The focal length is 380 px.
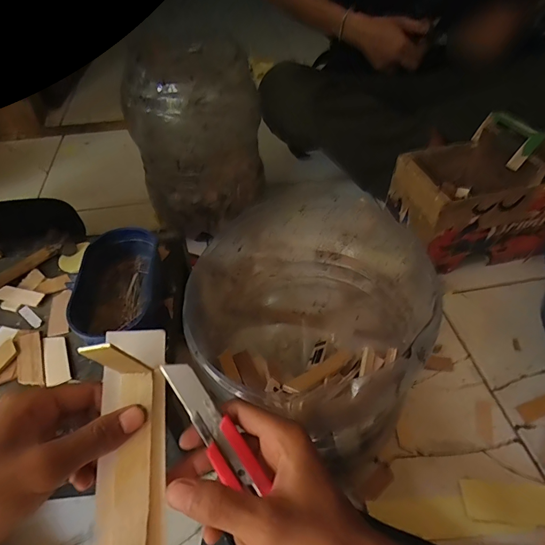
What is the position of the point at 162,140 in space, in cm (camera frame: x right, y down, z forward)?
(-18.1, -21.7, 63.0)

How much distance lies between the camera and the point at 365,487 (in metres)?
0.48

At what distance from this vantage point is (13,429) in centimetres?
22.1

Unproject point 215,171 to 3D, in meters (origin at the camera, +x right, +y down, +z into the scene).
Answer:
(-0.102, -0.181, 0.687)

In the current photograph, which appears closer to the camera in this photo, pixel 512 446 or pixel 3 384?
pixel 3 384

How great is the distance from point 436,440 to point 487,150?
535 millimetres

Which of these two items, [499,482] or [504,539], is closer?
[504,539]

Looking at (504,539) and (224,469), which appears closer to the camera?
(224,469)

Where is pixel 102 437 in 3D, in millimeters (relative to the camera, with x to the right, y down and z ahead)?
(-105, 102, 237)

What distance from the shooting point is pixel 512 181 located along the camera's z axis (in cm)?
65.5

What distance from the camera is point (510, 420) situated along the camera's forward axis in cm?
54.8

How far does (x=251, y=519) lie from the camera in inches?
8.73

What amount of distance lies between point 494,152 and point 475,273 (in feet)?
0.74

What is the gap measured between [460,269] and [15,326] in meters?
0.71

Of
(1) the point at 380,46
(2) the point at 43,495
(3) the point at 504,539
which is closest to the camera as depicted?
(2) the point at 43,495

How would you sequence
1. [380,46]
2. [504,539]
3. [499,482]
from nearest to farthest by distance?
[504,539] → [499,482] → [380,46]

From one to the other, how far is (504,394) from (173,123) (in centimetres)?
65.3

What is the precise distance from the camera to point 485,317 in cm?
65.8

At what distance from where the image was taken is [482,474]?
50.1cm

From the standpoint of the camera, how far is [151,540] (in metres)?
0.23

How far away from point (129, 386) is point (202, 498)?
9.3cm

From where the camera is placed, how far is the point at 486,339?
2.069 feet

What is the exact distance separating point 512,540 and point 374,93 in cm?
84.2
